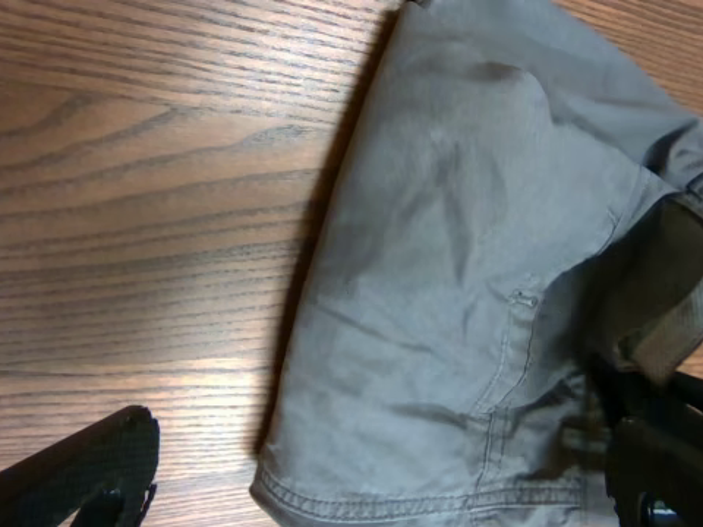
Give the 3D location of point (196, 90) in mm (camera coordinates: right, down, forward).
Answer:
(-63, -71, 200)

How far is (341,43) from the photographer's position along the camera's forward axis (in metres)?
0.208

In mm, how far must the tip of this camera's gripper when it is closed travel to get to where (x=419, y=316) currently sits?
134

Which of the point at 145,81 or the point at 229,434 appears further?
the point at 229,434

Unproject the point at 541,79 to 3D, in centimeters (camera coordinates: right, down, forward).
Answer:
(9.4, -9.2, 23.0)

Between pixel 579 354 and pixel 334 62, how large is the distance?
0.227m

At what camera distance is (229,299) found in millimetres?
236

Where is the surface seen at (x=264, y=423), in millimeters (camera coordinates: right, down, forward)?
(-48, 89, 267)

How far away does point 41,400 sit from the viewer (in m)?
0.227

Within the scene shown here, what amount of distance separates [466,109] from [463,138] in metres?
0.013

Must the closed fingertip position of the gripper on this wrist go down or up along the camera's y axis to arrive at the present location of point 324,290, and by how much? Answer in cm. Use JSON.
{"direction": "up", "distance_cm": 2.2}

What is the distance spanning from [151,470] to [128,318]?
0.465ft

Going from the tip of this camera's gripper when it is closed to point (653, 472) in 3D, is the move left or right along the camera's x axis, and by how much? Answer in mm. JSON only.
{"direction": "right", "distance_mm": 45}

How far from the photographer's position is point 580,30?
0.226 meters

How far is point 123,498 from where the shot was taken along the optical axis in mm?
87

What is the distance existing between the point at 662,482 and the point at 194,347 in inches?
8.23

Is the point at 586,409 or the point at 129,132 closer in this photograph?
the point at 129,132

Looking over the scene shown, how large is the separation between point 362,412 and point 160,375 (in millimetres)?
101

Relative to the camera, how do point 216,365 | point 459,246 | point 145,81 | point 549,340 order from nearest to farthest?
point 145,81, point 459,246, point 216,365, point 549,340

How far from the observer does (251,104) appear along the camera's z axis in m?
0.207

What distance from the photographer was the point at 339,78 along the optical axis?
8.39 inches

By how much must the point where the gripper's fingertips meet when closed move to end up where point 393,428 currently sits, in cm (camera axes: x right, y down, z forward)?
(1.6, 5.0, 14.7)

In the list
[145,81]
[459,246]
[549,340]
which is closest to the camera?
[145,81]

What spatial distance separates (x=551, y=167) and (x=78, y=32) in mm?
204

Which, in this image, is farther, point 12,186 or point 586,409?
point 586,409

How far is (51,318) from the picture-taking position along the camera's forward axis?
0.216 metres

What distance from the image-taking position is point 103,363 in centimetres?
22.9
